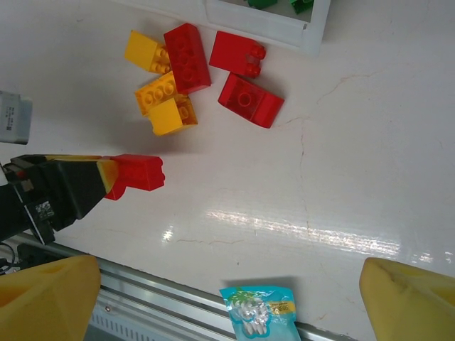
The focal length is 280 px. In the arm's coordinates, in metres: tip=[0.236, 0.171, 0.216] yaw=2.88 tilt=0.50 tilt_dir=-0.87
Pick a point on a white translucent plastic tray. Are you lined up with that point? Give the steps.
White translucent plastic tray: pixel (275, 25)
Going straight down, the gripper lands at: (313, 169)
Gap right in the picture ≈ -0.031 m
Gap up in the picture ≈ 0.124 m
Picture right, in the arm's axes = (cos(yaw), sin(yaw)) = (cos(2.88), sin(2.88)) = (-0.966, 0.259)
Picture up, in the arm's axes = (-sin(yaw), cos(yaw)) = (-0.259, -0.966)
Move = gap right × picture right + gap up × picture up = -0.031 × (-0.966, 0.259) + 0.124 × (-0.259, -0.966) = (-0.002, -0.128) m
Goal = tip + move = (0.236, 0.171) + (-0.002, -0.128) = (0.234, 0.043) m
Length of the move = √((-0.002)² + (-0.128)²) = 0.128 m
Lined up (within 0.02 m)? 0.128 ≥ 0.02, so no
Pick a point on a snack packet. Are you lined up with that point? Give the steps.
Snack packet: pixel (261, 310)
Going straight down, the gripper lands at: (313, 169)
Gap right in the picture ≈ -0.046 m
Gap up in the picture ≈ -0.167 m
Picture right, in the arm's axes = (cos(yaw), sin(yaw)) = (cos(2.88), sin(2.88)) = (-0.966, 0.259)
Picture up, in the arm's axes = (-sin(yaw), cos(yaw)) = (-0.259, -0.966)
Move = gap right × picture right + gap up × picture up = -0.046 × (-0.966, 0.259) + (-0.167) × (-0.259, -0.966) = (0.088, 0.149) m
Goal = tip + move = (0.236, 0.171) + (0.088, 0.149) = (0.324, 0.320) m
Length of the move = √(0.088² + 0.149²) = 0.173 m
Lined up (within 0.02 m)? 0.173 ≥ 0.02, so no
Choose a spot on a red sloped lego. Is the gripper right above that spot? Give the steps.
Red sloped lego: pixel (183, 42)
Going straight down, the gripper lands at: (313, 169)
Gap right in the picture ≈ -0.134 m
Gap up in the picture ≈ 0.126 m
Picture right, in the arm's axes = (cos(yaw), sin(yaw)) = (cos(2.88), sin(2.88)) = (-0.966, 0.259)
Picture up, in the arm's axes = (-sin(yaw), cos(yaw)) = (-0.259, -0.966)
Move = gap right × picture right + gap up × picture up = -0.134 × (-0.966, 0.259) + 0.126 × (-0.259, -0.966) = (0.097, -0.156) m
Goal = tip + move = (0.236, 0.171) + (0.097, -0.156) = (0.333, 0.015) m
Length of the move = √(0.097² + (-0.156)²) = 0.184 m
Lined up (within 0.02 m)? 0.184 ≥ 0.02, so no
